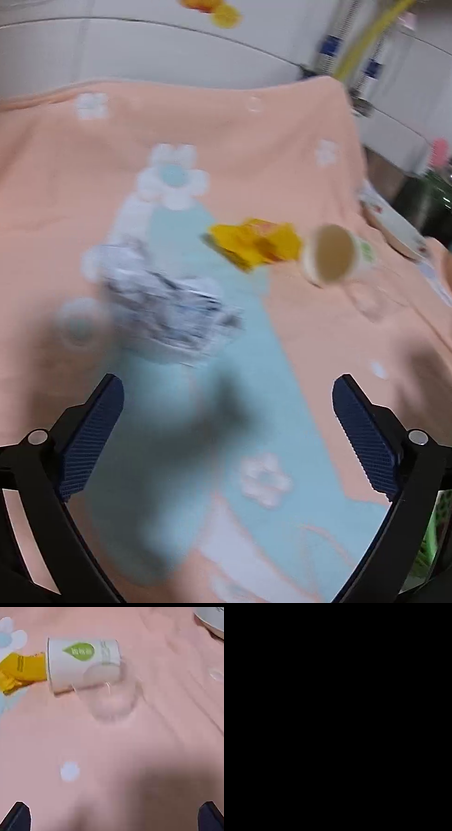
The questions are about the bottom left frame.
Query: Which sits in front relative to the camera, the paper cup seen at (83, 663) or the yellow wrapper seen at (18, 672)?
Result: the paper cup
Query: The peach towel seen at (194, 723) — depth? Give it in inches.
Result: approx. 9.4 inches
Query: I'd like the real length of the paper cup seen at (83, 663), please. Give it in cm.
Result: approx. 8.4 centimeters
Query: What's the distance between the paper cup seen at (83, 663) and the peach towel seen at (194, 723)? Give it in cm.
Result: approx. 13.4 centimeters
